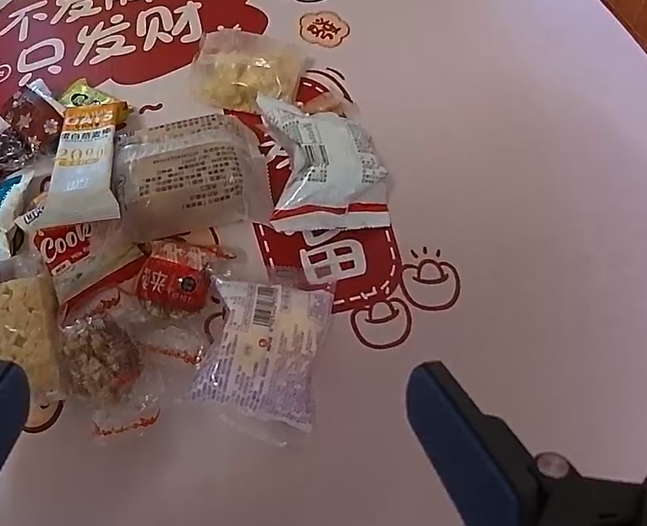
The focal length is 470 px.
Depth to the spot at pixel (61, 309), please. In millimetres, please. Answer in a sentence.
The range from the camera to the spot at pixel (61, 309) is 271 millimetres.
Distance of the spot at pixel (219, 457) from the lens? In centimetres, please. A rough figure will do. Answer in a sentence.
The spot at pixel (219, 457) is at a depth of 25 centimetres.
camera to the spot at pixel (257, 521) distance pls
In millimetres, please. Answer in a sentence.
The spot at pixel (257, 521) sits 241 millimetres from the camera.
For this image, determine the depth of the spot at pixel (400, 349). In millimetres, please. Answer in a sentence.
The spot at pixel (400, 349) appears at a camera distance of 288 millimetres.
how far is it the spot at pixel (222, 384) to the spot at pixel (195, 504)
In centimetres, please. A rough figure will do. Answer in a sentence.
The real-world distance between the spot at pixel (222, 384) and the spot at pixel (195, 504) is approximately 8 centimetres.
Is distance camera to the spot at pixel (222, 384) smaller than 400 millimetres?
yes
